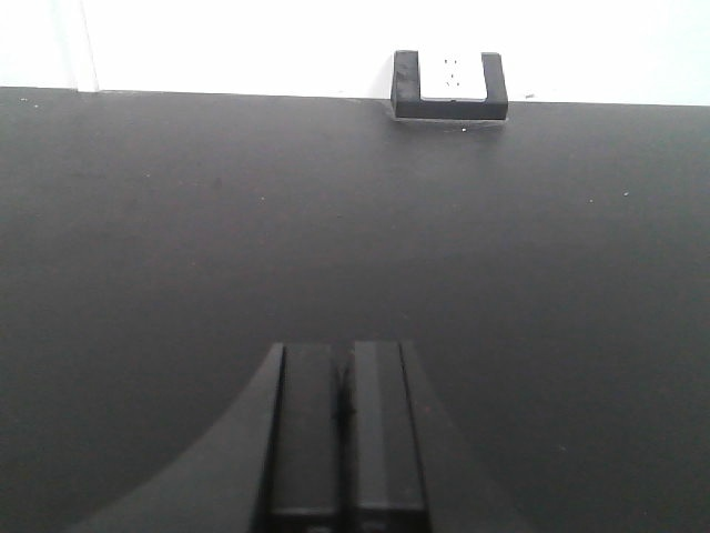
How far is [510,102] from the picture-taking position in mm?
804

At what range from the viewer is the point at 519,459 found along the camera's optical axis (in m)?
0.28

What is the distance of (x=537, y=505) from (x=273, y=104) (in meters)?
0.62

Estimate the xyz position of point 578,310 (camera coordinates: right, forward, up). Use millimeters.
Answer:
(165, 384, -48)

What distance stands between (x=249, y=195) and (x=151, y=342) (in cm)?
21.1

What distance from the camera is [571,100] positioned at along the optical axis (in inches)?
31.85

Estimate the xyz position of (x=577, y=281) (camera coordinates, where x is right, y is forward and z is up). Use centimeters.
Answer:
(17.7, 41.4, -3.0)

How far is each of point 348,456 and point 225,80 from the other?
77.8 cm

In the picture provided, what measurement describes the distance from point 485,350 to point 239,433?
0.28 metres

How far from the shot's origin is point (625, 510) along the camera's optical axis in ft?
0.83

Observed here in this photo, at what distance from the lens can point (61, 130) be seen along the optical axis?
0.66 metres

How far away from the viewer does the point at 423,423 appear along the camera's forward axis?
0.09 m

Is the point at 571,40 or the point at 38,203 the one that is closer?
the point at 38,203

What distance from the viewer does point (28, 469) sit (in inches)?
10.36

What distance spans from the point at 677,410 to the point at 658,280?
14.0 cm

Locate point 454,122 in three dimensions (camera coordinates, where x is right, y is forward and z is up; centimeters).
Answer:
(14.8, 72.3, 15.6)

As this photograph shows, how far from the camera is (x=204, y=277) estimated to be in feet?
1.33

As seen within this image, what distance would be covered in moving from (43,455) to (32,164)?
0.39 metres

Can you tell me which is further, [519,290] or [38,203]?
[38,203]

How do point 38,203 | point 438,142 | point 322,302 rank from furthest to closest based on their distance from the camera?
point 438,142
point 38,203
point 322,302

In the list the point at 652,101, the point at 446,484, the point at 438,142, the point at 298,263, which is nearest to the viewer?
the point at 446,484

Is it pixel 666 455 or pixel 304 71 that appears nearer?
pixel 666 455

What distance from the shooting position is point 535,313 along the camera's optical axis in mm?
378
